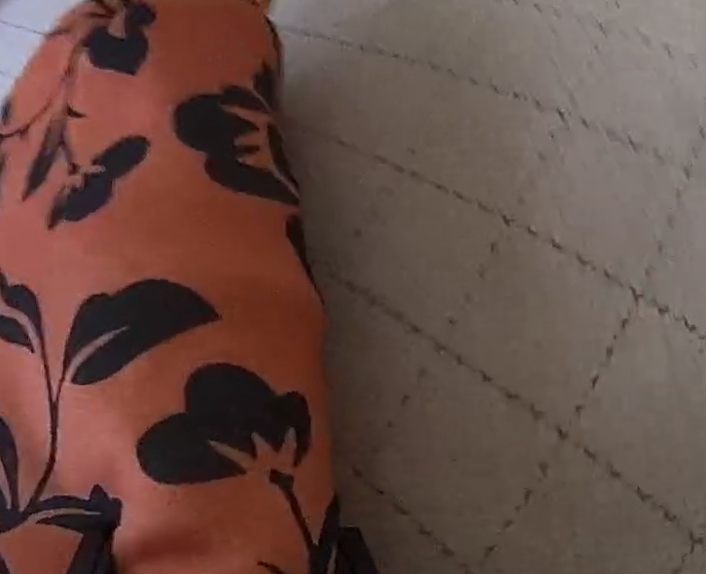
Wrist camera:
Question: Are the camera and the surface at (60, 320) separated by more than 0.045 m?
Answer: Yes.

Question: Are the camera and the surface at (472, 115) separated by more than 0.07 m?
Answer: Yes.

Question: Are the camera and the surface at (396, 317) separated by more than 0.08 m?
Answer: Yes.

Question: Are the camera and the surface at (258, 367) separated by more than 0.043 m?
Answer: Yes.

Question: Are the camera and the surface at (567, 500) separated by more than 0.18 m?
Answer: No.

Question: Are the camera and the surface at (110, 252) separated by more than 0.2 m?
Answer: No.

